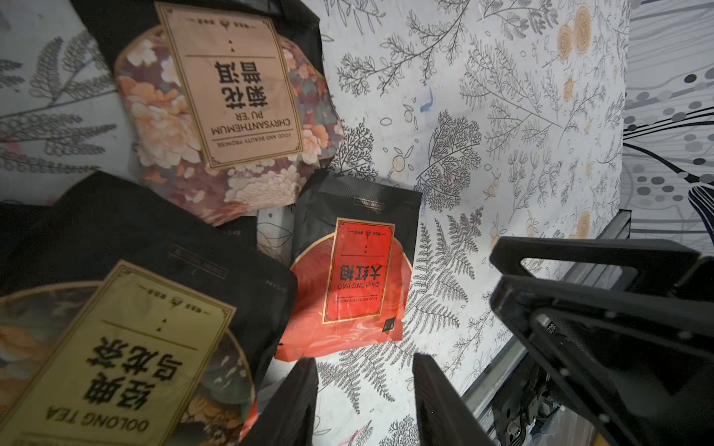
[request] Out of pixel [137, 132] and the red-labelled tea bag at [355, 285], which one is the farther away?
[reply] The red-labelled tea bag at [355, 285]
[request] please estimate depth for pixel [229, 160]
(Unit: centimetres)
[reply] Around 9.0 centimeters
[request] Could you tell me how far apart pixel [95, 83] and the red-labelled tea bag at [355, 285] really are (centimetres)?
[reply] Around 11.9 centimeters
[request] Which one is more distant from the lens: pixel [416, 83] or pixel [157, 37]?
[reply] Pixel [416, 83]
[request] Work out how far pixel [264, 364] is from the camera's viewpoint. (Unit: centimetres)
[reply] Around 9.9 centimeters
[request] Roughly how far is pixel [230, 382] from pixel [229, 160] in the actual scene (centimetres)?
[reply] Around 7.3 centimeters
